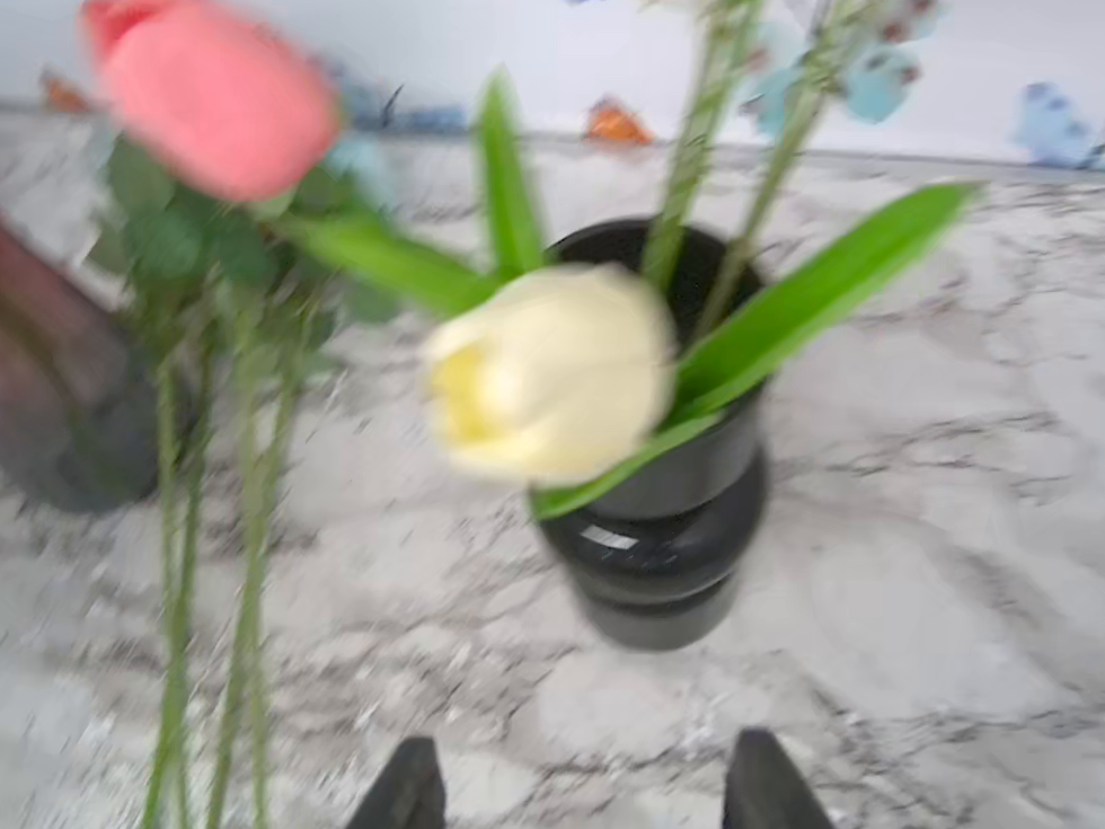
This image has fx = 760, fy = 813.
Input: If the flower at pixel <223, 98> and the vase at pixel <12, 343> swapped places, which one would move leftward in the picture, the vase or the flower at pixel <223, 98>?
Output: the flower
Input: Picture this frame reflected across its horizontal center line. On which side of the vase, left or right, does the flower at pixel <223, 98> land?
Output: right
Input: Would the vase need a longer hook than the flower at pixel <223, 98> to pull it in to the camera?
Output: yes
